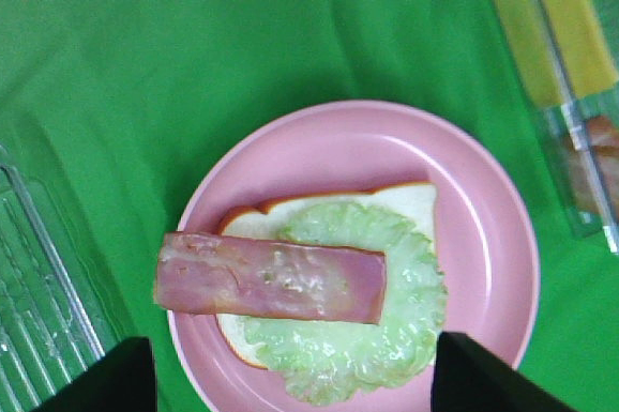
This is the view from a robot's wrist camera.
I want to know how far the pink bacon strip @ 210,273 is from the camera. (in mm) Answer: 280
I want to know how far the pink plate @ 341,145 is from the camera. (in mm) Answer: 303
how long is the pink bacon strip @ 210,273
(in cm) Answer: 12.3
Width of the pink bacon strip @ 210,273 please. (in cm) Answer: 4.2
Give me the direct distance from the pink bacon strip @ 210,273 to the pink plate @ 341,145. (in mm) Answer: 104
